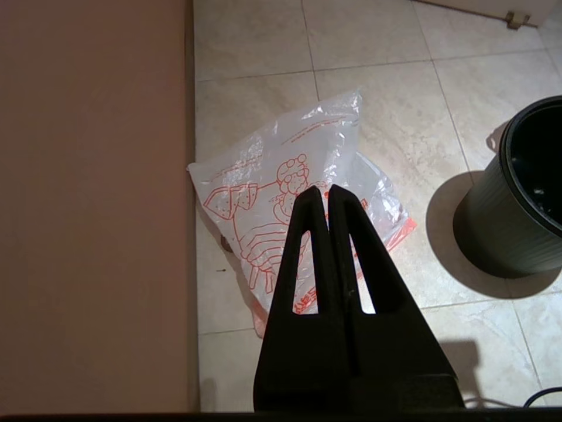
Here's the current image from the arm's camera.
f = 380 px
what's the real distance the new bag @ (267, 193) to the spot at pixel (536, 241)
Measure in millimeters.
451
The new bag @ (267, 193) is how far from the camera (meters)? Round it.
0.74
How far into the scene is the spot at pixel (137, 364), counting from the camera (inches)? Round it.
17
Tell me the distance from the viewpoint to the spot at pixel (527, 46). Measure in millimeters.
970
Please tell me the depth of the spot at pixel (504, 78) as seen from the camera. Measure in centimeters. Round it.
93
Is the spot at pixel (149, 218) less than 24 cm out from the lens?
Nope.
